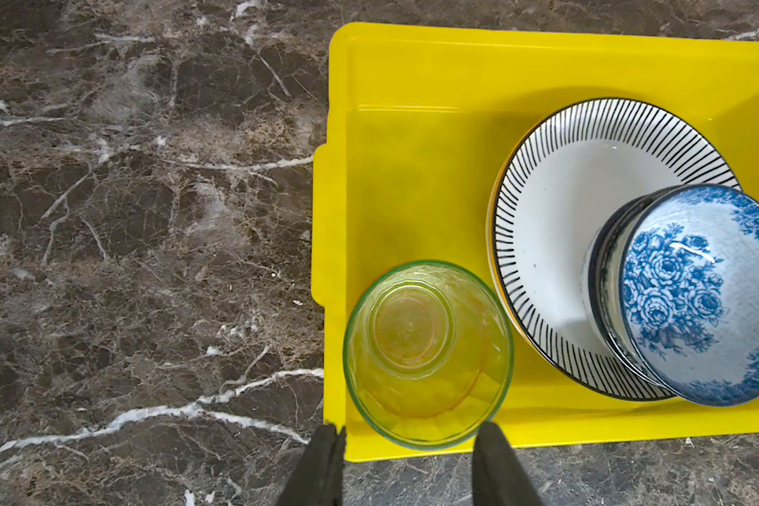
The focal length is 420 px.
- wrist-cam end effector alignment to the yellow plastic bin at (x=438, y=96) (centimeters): 3.0 right, then 1.4 up
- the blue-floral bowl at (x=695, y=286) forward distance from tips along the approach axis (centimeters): 16.8
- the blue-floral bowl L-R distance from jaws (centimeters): 19.8 right
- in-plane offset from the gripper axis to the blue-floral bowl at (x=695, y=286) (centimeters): 19.8 right, then 8.0 down
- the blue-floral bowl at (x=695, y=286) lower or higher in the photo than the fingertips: higher
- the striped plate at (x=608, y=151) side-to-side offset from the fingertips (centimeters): 16.4 right
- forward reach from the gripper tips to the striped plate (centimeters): 25.5
